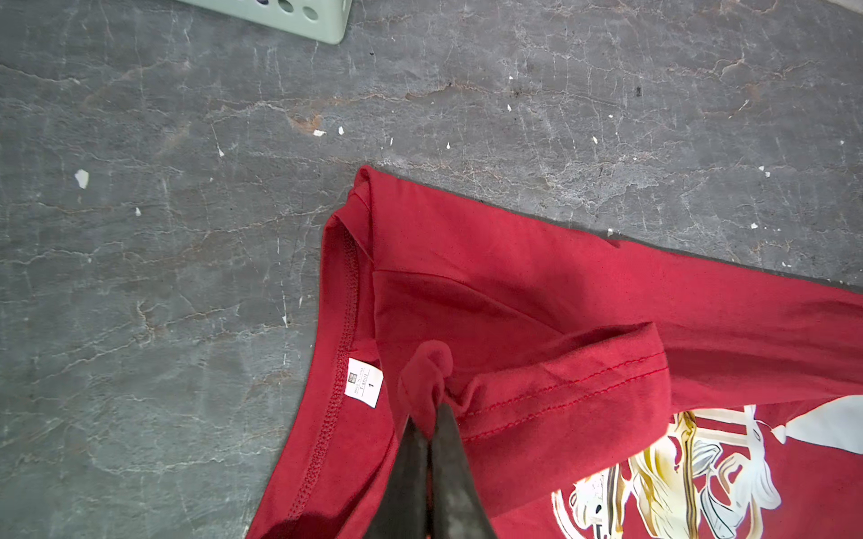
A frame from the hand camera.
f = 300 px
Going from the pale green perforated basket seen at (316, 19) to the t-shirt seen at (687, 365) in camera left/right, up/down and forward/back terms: 25.3 centimeters to the right, 21.1 centimeters down and 2.3 centimeters forward.
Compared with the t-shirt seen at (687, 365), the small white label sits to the left in the photo.
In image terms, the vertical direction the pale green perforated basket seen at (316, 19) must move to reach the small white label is down.
